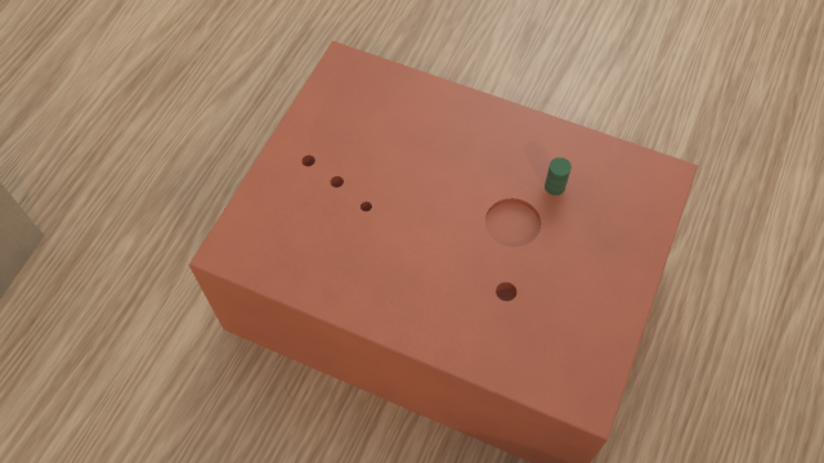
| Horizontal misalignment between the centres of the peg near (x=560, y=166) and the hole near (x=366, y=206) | 75 mm |
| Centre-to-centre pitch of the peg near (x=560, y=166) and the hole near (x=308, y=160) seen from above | 100 mm |
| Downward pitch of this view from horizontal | 61 degrees |
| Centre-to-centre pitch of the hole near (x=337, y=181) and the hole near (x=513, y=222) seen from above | 72 mm |
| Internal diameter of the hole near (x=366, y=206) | 5 mm |
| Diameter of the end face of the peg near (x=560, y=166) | 8 mm |
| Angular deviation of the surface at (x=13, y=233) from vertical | 0 degrees |
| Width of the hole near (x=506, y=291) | 8 mm |
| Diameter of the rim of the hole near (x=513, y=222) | 22 mm |
